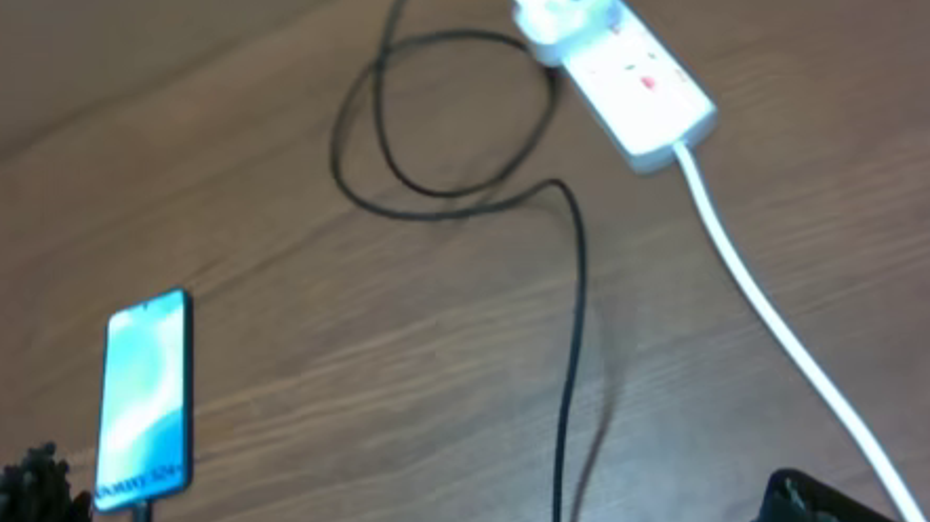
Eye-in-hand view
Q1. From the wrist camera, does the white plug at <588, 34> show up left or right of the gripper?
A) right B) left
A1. A)

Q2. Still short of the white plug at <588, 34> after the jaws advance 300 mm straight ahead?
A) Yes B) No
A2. A)

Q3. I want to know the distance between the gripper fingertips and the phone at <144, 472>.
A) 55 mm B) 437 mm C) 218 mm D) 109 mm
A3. B)

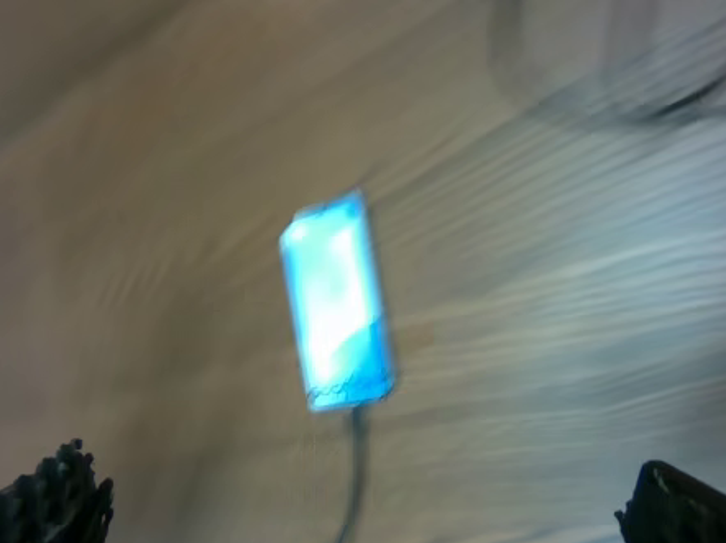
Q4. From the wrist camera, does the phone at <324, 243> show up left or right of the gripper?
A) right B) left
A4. B)

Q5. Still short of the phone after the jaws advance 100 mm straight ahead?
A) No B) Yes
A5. B)

